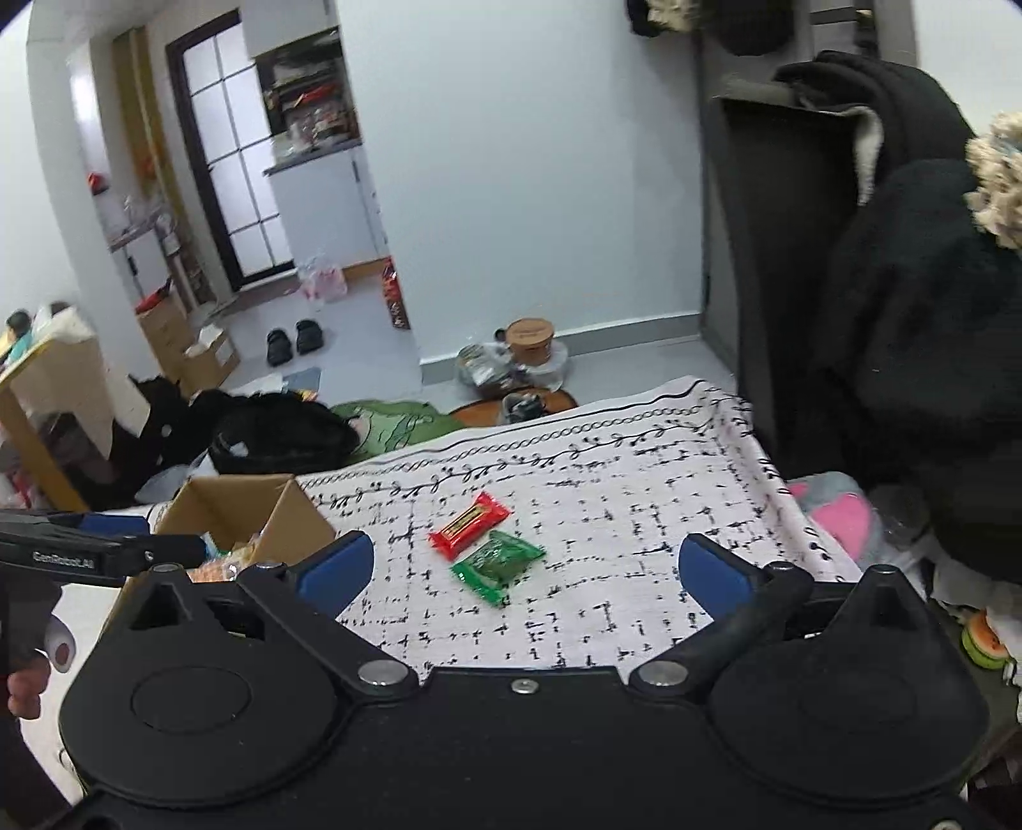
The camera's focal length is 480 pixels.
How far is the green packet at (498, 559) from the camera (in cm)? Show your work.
Real size ~ 5.4 cm
Edge pixels: (474, 590), (516, 537)
Size in pixels = sqrt((516 - 474)**2 + (590 - 537)**2) = 68 px
Distance = focal length * real size / size in pixels = 480 * 5.4 / 68 = 38.1 cm
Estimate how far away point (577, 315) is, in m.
1.462
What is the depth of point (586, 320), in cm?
147.3
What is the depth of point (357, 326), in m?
1.953
